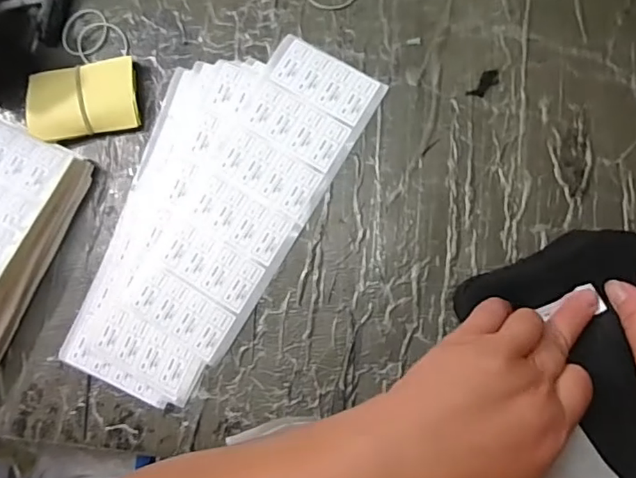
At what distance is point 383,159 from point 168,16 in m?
0.224

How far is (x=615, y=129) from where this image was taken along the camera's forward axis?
396 mm

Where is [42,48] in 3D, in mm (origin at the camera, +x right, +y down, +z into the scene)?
(-240, -166, 473)

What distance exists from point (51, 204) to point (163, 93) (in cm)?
12.8

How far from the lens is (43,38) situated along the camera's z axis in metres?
0.470

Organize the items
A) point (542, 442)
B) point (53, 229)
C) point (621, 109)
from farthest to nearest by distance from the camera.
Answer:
point (53, 229) → point (621, 109) → point (542, 442)

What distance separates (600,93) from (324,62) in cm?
20.9

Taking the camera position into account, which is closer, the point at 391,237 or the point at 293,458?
the point at 293,458

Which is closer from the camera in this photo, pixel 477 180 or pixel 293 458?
pixel 293 458

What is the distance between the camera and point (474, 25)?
0.422 meters

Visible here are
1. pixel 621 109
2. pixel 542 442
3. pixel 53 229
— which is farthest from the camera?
pixel 53 229

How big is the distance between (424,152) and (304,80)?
11.2 cm

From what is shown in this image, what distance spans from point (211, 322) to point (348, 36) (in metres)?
0.252

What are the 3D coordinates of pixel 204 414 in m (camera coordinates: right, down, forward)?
(-0.086, 0.133, 0.411)

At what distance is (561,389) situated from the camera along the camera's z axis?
0.954 ft

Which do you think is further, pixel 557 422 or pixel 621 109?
pixel 621 109

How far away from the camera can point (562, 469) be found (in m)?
0.307

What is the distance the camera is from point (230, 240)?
1.395ft

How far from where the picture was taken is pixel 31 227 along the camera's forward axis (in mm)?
423

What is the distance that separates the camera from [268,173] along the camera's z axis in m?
0.430

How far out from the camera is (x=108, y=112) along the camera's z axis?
1.458 feet

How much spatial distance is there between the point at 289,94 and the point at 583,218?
0.789 feet

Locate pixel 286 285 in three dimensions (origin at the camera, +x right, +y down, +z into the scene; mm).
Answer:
(-24, 36, 418)
